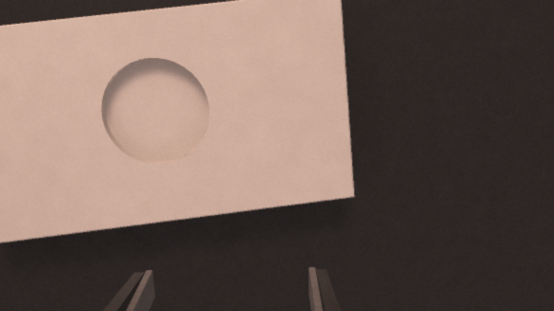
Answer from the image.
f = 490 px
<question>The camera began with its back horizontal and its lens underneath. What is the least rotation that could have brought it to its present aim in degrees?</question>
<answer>~13 degrees</answer>
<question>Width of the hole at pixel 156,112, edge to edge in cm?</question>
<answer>~3.3 cm</answer>
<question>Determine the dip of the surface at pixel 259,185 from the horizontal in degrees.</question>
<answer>~0 degrees</answer>
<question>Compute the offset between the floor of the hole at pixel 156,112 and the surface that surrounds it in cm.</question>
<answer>~0.4 cm</answer>
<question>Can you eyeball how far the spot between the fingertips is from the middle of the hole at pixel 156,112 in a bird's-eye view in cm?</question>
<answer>~3.7 cm</answer>
